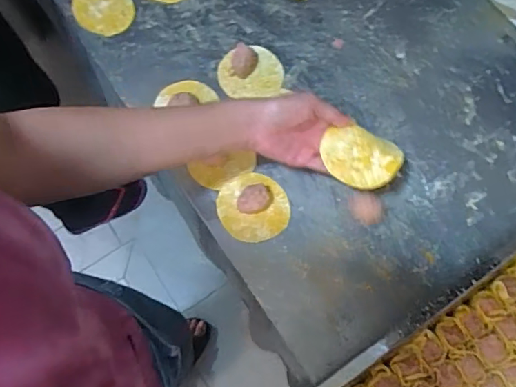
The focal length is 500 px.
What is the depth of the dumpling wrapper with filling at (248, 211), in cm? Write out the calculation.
Endpoints: (215, 206), (290, 206)
Physical size ≈ 8.4 cm
Apparent size = 290 - 215 = 75 px
Distance = focal length · physical size / apparent size = 500 · 8.4 / 75 = 56.0 cm
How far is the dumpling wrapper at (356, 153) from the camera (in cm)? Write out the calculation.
Endpoints: (322, 136), (398, 175)
Physical size ≈ 8.8 cm
Apparent size = √((398 - 322)² + (175 - 136)²) = 85 px
Distance = focal length · physical size / apparent size = 500 · 8.8 / 85 = 51.8 cm
